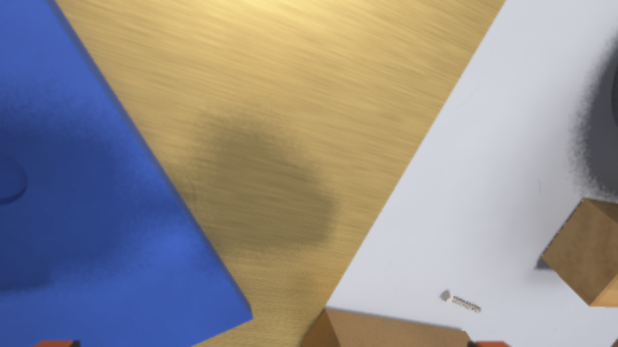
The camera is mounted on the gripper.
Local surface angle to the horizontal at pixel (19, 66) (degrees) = 0
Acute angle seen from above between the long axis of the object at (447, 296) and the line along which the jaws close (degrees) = 35
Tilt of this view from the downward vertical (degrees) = 36
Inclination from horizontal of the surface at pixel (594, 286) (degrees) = 90
